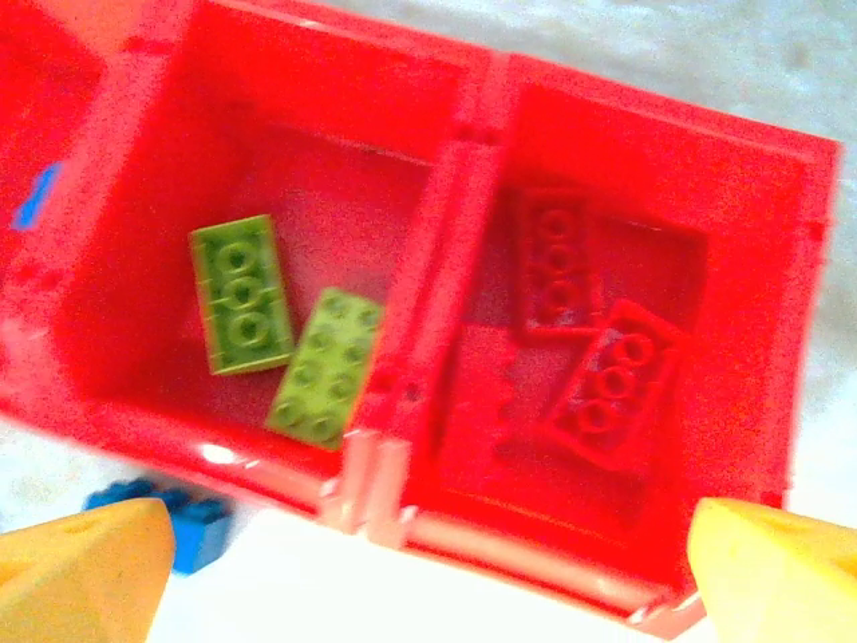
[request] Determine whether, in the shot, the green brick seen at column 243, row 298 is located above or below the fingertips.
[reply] above
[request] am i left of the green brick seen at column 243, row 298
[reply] no
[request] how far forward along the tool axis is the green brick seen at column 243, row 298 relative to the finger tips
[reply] 142mm
